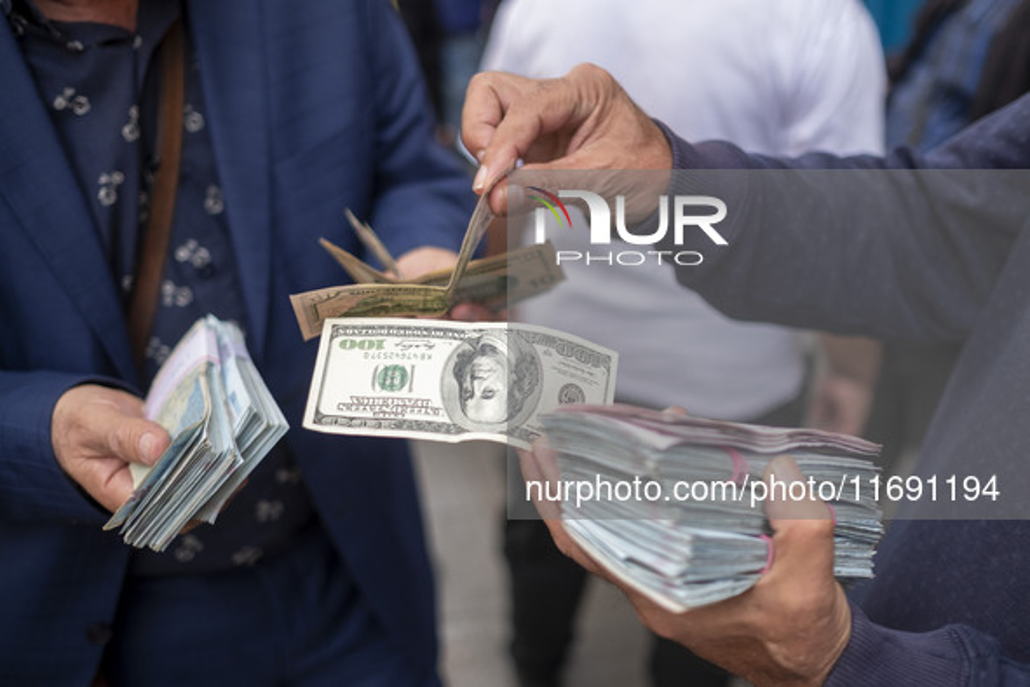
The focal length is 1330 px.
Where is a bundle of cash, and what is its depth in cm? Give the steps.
Position in the image: (699, 496)
Edges: (528, 485), (880, 513)
Span in the image = √((880 - 528)² + (513 - 485)²) = 353 px
Real span ≈ 15.1 cm
Depth = focal length × real span / span in the image = 1330 × 15.1 / 353 = 56.9 cm
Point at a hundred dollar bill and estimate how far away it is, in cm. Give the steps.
Position in the image: (450, 380)
Edges: (314, 380), (614, 377)
Span in the image = √((614 - 314)² + (380 - 377)²) = 300 px
Real span ≈ 15.2 cm
Depth = focal length × real span / span in the image = 1330 × 15.2 / 300 = 67.4 cm
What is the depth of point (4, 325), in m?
0.717
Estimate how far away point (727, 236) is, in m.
0.694
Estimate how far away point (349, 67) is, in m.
0.808
